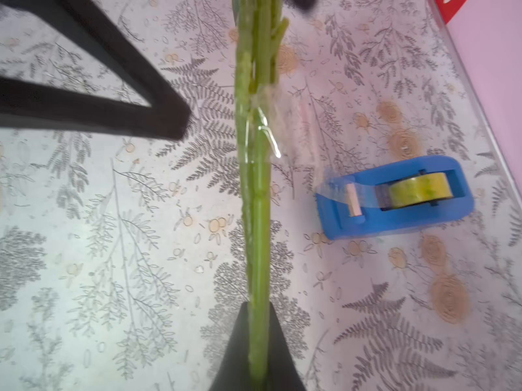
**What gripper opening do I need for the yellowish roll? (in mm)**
19 mm

